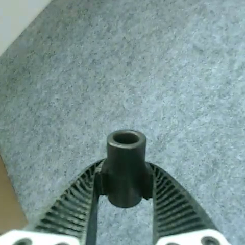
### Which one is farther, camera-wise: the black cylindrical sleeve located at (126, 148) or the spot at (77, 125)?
the spot at (77, 125)

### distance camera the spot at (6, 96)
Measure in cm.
33.8 cm

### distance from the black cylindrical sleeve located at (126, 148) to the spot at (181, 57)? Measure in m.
0.150 m

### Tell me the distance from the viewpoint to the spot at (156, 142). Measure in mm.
203 mm

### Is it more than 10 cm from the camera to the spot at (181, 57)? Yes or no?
yes

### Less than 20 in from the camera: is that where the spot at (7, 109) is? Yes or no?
yes

